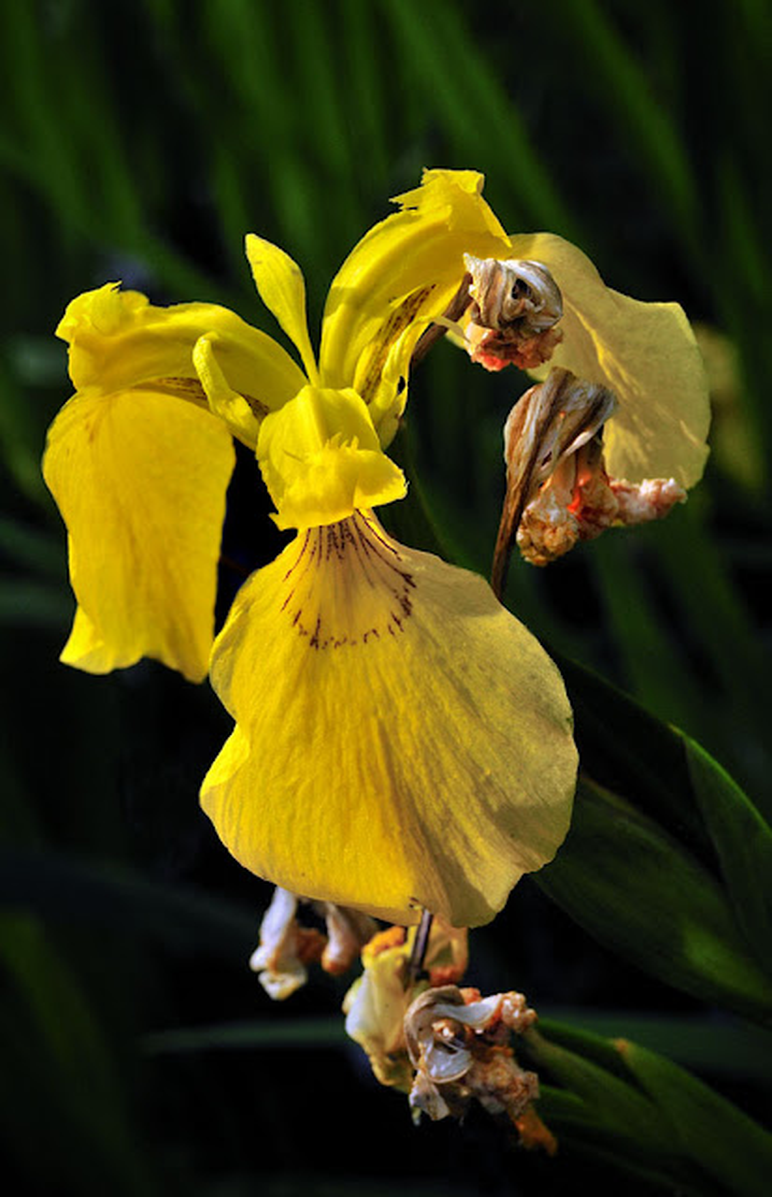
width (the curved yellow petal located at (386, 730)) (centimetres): 4.2
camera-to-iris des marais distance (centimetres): 23.3
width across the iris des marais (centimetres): 8.0
